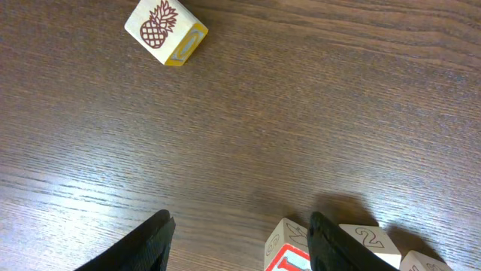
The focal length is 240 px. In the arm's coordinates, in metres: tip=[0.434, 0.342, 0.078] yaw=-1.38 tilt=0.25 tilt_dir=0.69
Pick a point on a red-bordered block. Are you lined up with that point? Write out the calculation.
Red-bordered block: pixel (288, 248)
Spot straight below the gripper: (252, 158)
Offset right in the image ~ 0.026 m
Offset up in the image ~ -0.049 m
Image right, in the arm's axes = (cos(yaw), sin(yaw)) = (cos(-1.38), sin(-1.38)) = (0.190, -0.982)
Image up, in the arm's axes = (-sin(yaw), cos(yaw)) = (0.982, 0.190)
Move = offset right * image right + offset up * image up = 0.026 * (0.190, -0.982) + (-0.049) * (0.982, 0.190) = (-0.043, -0.035) m
New position = tip + move = (0.434, 0.342) + (-0.043, -0.035) = (0.391, 0.307) m
Distance to move = sqrt((-0.043)**2 + (-0.035)**2) = 0.055 m
Lined up (within 0.02 m)? 0.055 >= 0.02, so no
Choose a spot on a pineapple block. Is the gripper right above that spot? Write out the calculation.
Pineapple block: pixel (166, 30)
Spot straight below the gripper: (252, 158)
Offset right in the image ~ -0.045 m
Offset up in the image ~ 0.082 m
Image right, in the arm's axes = (cos(yaw), sin(yaw)) = (cos(-1.38), sin(-1.38)) = (0.190, -0.982)
Image up, in the arm's axes = (-sin(yaw), cos(yaw)) = (0.982, 0.190)
Move = offset right * image right + offset up * image up = -0.045 * (0.190, -0.982) + 0.082 * (0.982, 0.190) = (0.072, 0.060) m
New position = tip + move = (0.434, 0.342) + (0.072, 0.060) = (0.506, 0.402) m
Distance to move = sqrt(0.072**2 + 0.060**2) = 0.094 m
Lined up (within 0.02 m)? 0.094 >= 0.02, so no
